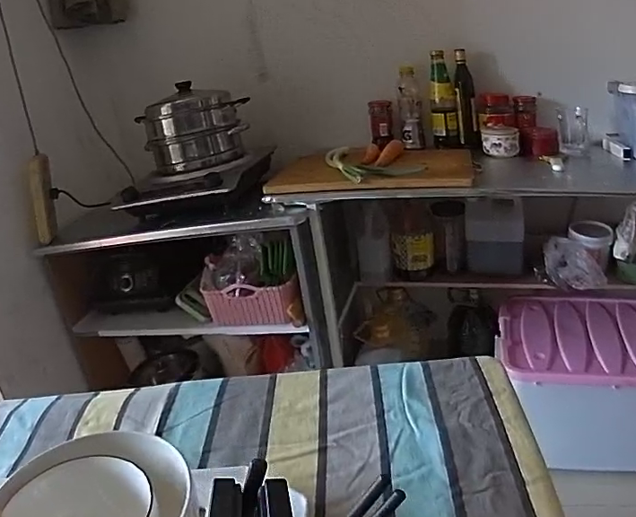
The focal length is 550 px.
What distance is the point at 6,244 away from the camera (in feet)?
4.01

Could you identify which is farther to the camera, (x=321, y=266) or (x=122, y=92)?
(x=122, y=92)

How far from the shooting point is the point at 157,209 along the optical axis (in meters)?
1.25

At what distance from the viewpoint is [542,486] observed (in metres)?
0.36

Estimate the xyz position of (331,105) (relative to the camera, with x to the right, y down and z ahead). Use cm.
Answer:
(4.5, -42.7, 150.1)

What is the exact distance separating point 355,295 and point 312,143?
450 millimetres

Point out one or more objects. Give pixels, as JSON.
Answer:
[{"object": "dark chopstick", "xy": [252, 474]}]

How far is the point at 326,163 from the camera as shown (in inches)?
51.35

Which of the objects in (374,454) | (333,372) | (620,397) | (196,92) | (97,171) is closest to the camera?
(374,454)

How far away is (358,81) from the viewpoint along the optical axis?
1462mm

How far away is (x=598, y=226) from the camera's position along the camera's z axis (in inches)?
53.70

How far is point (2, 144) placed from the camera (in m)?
1.21

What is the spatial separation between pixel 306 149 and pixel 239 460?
1219mm

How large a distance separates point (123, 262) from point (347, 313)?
612 millimetres

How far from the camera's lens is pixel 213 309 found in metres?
1.29

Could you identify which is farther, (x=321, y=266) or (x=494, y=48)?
(x=494, y=48)

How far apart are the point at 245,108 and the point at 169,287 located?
1.847 feet

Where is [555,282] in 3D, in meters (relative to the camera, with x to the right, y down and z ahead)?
(0.618, 0.040, 1.345)
